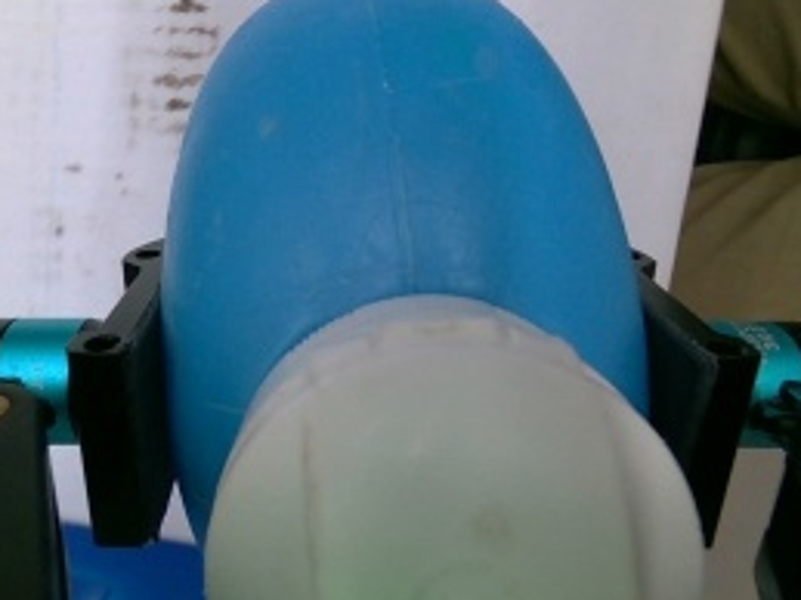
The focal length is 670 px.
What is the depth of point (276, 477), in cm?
5.9
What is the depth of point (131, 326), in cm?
8.7
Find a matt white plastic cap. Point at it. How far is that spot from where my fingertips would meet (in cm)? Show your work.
Where the fingertips would meet: at (379, 313), depth ≈ 11.4 cm
Matt white plastic cap: at (456, 496), depth ≈ 5.7 cm
Forward = object depth - fingertip depth = 5.7 - 11.4 = -5.7 cm
Right of the fingertips ≈ 0.2 cm
Down from the fingertips ≈ 1.2 cm
Distance = sqrt(forward^2 + right^2 + down^2) = sqrt((-5.7)^2 + 0.2^2 + 1.2^2) = 5.8 cm
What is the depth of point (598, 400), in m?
0.062
